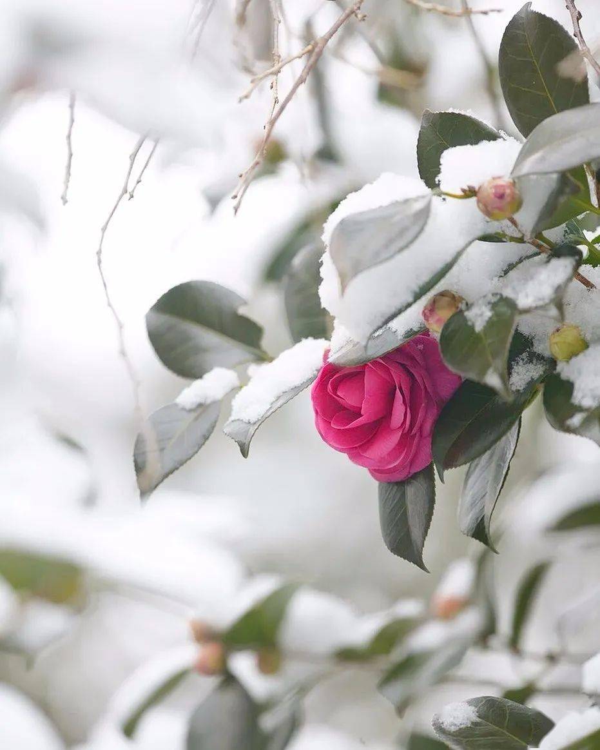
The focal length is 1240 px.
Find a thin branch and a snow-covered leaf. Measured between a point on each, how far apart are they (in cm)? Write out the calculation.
Thin branch: at (68, 148), depth ≈ 65.5 cm
Snow-covered leaf: at (485, 487), depth ≈ 59.7 cm
Gap in the image plane ≈ 27.4 cm
Depth gap = 65.5 − 59.7 = 5.8 cm
Straight-line distance = √(gap in the image plane² + depth gap²) = √(27.4² + 5.8²) = 28.0 cm
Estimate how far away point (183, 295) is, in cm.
73.6
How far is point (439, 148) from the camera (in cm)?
58.1
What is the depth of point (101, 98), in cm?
61.1
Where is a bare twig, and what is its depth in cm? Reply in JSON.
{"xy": [116, 318], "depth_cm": 62.6}
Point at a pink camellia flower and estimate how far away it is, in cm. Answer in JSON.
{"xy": [385, 408], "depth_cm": 58.7}
